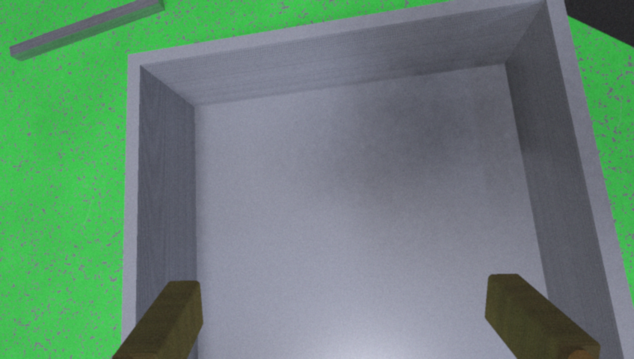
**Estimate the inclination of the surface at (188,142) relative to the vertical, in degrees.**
0°.

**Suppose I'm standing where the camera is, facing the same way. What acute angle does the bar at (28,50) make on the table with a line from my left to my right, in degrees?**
15°.

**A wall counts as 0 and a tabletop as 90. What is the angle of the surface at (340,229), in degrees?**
90°.

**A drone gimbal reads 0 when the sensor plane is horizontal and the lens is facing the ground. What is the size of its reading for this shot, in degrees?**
14°.

